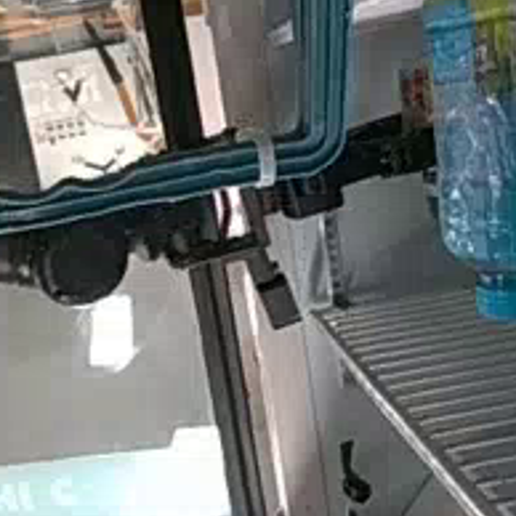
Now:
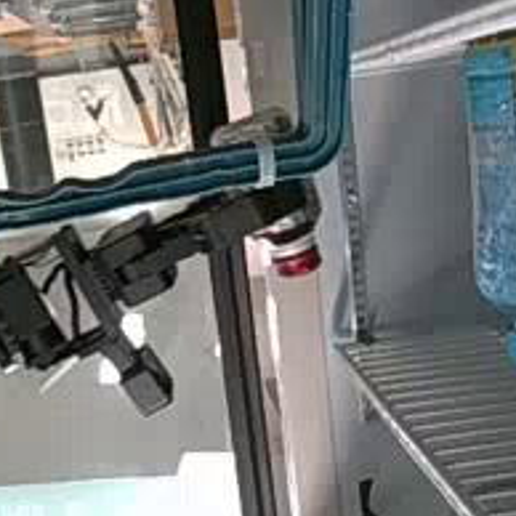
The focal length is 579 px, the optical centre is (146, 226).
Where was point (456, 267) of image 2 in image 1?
[426, 230]
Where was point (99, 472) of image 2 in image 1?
[84, 449]
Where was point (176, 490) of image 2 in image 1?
[163, 462]
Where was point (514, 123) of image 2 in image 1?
[474, 74]
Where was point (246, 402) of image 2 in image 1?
[225, 373]
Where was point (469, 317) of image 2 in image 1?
[443, 278]
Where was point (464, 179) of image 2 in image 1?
hidden
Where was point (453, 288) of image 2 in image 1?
[423, 251]
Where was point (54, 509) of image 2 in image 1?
[41, 488]
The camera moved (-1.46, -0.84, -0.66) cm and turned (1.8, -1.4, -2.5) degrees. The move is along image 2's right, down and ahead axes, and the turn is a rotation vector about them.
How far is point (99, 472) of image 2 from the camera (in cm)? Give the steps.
Same point in image 1: (84, 449)
Lens distortion: small
With the camera's turn undone = (84, 449) rotated by (-1.8, 1.4, 2.5) degrees = (87, 467)
Shift in x = 87 - 99 = -12 px
Pixels from centre = 87 - 146 = -59 px
Depth = (focal length * move right - pixels from centre * move ahead) / shift = (579 * (-1.46) - (-59) * (-0.66)) / (-12) = (-845.34 - 38.94) / (-12) = -884.28 / (-12) = 73.7 cm
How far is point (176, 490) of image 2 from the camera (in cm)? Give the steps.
Same point in image 1: (163, 462)
Lens distortion: small
With the camera's turn undone = (163, 462) rotated by (-1.8, 1.4, 2.5) degrees = (167, 485)
Shift in x = 167 - 176 = -9 px, too small to triangulate
Depth by eye ≈ 72.7 cm
